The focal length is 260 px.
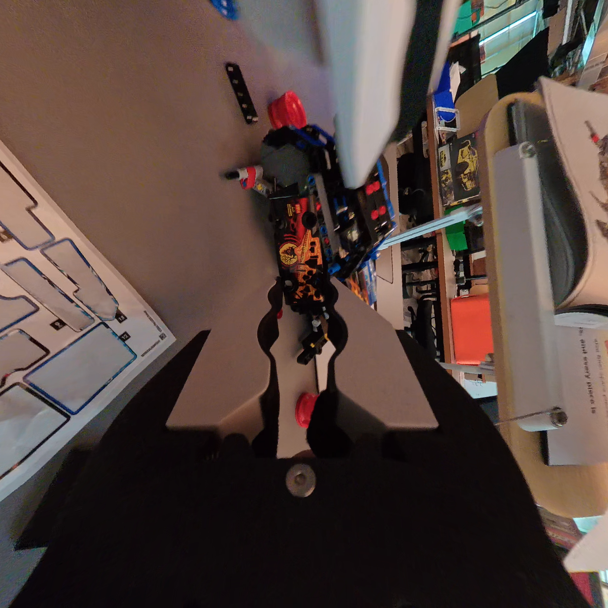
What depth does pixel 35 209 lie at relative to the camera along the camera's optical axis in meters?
0.103

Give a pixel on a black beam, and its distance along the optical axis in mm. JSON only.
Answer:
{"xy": [241, 93], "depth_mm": 194}

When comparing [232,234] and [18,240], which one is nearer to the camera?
[18,240]

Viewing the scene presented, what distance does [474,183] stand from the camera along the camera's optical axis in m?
1.549

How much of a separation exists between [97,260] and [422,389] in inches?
5.67

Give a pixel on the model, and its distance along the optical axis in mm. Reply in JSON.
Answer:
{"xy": [315, 237], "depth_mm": 132}

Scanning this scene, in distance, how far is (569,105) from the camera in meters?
0.191

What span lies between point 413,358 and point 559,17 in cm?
251.7

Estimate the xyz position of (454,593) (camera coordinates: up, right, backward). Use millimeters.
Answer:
(-42, 22, -37)

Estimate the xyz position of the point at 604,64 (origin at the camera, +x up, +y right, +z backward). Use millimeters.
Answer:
(4051, 5073, -4313)

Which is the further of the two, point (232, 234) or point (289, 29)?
point (232, 234)

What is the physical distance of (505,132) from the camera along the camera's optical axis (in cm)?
21.4

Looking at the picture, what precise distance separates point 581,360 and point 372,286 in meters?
0.162

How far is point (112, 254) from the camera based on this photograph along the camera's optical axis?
12.3 centimetres

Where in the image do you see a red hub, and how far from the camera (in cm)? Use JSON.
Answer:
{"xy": [287, 110], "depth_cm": 21.7}

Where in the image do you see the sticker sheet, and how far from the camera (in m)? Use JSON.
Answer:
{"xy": [59, 315], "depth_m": 0.106}

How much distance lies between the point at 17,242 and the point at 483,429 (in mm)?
167

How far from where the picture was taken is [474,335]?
1.453 m

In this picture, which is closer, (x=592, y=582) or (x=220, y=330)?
(x=220, y=330)

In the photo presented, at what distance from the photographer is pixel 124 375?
12.3cm

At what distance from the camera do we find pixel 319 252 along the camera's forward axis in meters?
0.134
